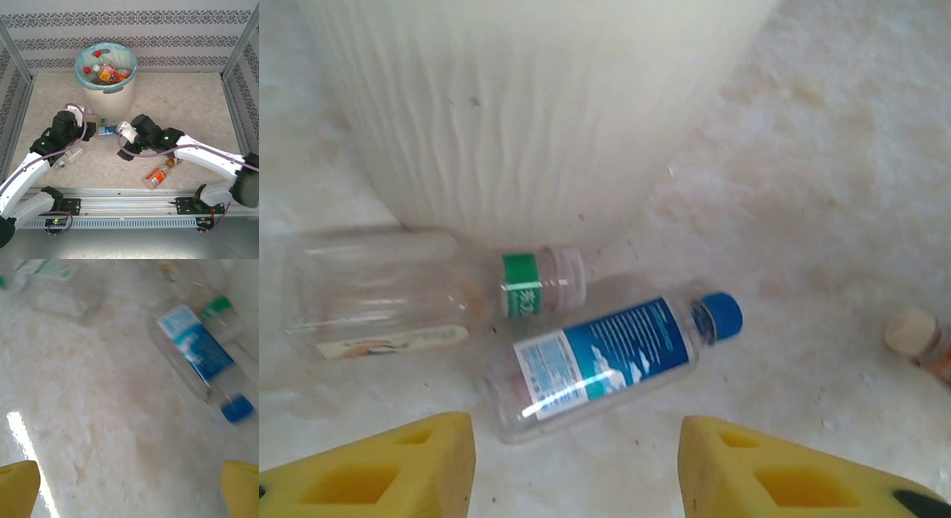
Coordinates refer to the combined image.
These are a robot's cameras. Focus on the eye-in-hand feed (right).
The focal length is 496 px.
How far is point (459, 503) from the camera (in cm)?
8.5
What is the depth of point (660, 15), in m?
0.160
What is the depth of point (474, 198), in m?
0.258
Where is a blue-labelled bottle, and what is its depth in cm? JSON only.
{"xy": [607, 355], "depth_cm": 26.1}
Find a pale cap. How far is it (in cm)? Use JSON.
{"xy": [910, 331], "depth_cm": 34.3}
